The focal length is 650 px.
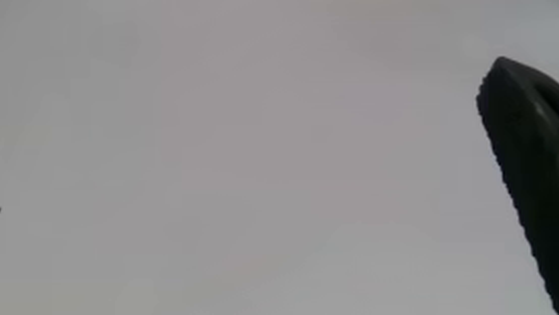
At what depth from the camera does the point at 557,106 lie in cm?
11.2

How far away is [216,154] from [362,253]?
0.295 feet

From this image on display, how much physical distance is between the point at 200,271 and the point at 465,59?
22.9 centimetres

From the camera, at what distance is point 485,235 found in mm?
329

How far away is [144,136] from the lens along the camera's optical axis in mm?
352

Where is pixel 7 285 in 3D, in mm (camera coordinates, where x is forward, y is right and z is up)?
(277, -120, -57)

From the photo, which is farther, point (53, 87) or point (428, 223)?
point (53, 87)

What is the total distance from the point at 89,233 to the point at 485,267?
0.592ft

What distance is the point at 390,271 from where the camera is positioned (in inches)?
12.10

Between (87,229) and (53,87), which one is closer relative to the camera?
(87,229)

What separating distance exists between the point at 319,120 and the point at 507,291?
12.7 cm

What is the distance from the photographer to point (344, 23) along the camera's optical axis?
44.5 centimetres

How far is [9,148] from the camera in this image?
13.18 inches

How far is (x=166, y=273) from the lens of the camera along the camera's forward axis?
11.53 inches

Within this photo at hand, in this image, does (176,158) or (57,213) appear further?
(176,158)

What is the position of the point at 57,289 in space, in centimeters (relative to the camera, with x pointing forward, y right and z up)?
(28.0, -9.7, -5.8)

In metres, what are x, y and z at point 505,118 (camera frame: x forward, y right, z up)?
(0.121, 0.039, 0.007)

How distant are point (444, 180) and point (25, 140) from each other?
8.71 inches

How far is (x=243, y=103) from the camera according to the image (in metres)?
0.38

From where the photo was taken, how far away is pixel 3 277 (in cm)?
28.0

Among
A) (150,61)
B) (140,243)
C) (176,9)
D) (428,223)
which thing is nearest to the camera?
(140,243)

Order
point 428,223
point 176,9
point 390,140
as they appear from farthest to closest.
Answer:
point 176,9
point 390,140
point 428,223

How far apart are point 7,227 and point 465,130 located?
0.814 ft
